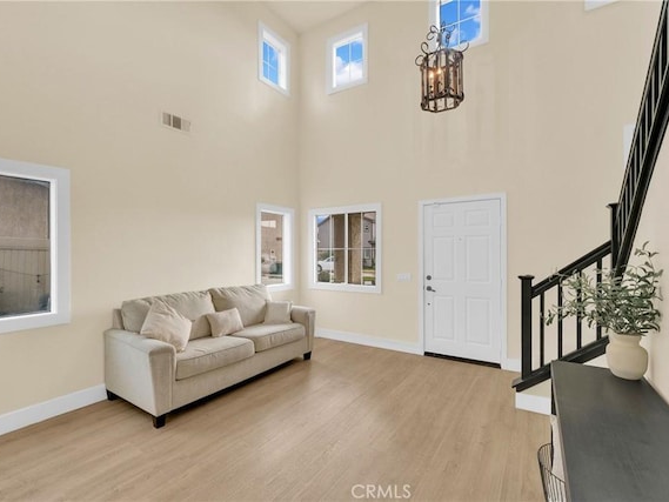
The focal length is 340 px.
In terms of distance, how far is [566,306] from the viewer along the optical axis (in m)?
2.03

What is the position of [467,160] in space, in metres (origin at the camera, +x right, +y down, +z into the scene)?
(1.66, -1.14, 4.29)

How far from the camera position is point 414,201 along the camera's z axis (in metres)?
4.66

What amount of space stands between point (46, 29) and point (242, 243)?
286cm

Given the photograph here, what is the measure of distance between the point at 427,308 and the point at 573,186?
2.15 m

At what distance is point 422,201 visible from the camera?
4.58 meters

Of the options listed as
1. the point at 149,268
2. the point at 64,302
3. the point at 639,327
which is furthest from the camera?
the point at 149,268

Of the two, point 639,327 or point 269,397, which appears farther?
point 269,397

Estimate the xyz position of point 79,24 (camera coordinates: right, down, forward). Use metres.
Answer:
(-2.32, -2.06, 2.95)

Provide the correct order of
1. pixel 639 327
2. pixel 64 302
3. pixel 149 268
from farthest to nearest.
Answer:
pixel 149 268 > pixel 64 302 > pixel 639 327

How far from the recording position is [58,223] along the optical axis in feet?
9.13

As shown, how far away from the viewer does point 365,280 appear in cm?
514

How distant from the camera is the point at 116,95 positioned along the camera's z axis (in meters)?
3.24

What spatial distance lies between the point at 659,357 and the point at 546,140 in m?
2.97

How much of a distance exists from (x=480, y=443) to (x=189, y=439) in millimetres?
2128

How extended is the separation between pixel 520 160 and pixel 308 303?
3.60m

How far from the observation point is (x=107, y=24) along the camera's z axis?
3167mm

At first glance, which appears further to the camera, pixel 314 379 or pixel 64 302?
pixel 314 379

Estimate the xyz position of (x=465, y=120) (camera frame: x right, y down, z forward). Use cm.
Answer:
(164, -165, 431)

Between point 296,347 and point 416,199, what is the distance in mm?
2525

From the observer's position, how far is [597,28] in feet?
11.8

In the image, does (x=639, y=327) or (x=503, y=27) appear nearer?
(x=639, y=327)

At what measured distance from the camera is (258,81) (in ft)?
16.1
